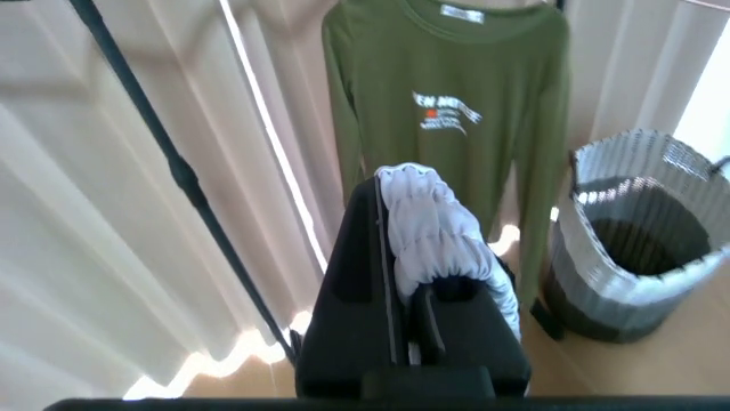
(1) Which one's nearer, the spot at (664,355) or the spot at (355,137)?
Solution: Looks like the spot at (355,137).
(2) camera-to-spot at (136,25) minus camera-to-spot at (402,323), in cm?
Solution: Around 54.5 cm deeper.
(3) Estimate the distance from the camera to the spot at (79,172). (Unit: cm)
Solution: 70.2 cm.
